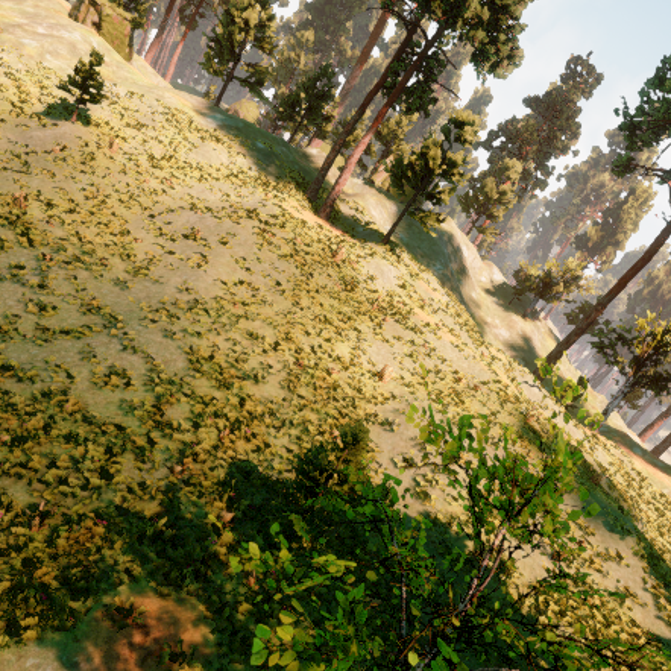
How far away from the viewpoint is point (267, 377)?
1635 centimetres

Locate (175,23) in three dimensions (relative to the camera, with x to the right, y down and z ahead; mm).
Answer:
(-24315, -46719, 81017)

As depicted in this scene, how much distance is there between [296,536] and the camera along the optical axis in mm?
11624

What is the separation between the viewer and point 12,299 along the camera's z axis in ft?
51.8

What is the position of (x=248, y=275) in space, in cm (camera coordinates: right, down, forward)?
(-363, -237, 2077)

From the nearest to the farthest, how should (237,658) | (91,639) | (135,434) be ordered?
(91,639) < (237,658) < (135,434)

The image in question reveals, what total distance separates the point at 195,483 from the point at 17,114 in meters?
24.2

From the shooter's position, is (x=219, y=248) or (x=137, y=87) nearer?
(x=219, y=248)

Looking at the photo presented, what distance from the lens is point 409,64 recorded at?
1334 inches

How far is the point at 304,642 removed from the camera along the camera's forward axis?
4.41 metres

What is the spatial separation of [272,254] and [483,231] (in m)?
39.5

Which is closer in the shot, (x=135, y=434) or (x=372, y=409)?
(x=135, y=434)

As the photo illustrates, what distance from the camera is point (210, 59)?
39.8 meters

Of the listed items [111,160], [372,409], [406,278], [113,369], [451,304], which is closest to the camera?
[113,369]

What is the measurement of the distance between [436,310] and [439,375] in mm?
7829

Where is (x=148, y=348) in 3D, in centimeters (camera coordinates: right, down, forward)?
(-590, 49, 1546)

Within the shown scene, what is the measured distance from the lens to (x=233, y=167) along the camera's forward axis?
108 feet

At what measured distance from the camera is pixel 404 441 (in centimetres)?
1660

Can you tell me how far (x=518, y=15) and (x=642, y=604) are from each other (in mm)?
29132

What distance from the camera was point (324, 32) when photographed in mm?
79259

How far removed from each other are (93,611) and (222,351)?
9339 mm

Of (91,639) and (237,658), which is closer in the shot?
(91,639)

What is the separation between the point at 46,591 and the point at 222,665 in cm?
341
